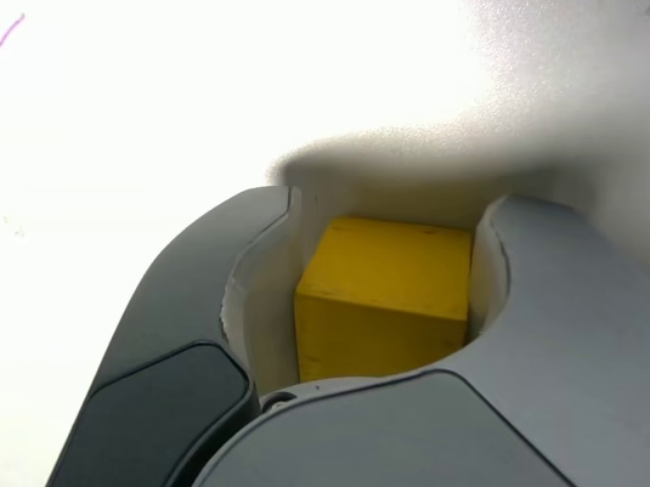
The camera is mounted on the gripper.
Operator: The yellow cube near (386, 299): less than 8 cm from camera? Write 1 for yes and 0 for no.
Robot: 0
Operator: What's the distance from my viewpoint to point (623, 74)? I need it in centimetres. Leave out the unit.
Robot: 10.6
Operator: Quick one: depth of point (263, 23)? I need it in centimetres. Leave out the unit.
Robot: 12.0
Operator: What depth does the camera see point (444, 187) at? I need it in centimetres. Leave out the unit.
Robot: 13.2
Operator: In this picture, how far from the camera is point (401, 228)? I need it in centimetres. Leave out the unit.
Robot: 13.5
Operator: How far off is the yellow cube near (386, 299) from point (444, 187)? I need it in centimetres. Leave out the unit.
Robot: 4.0
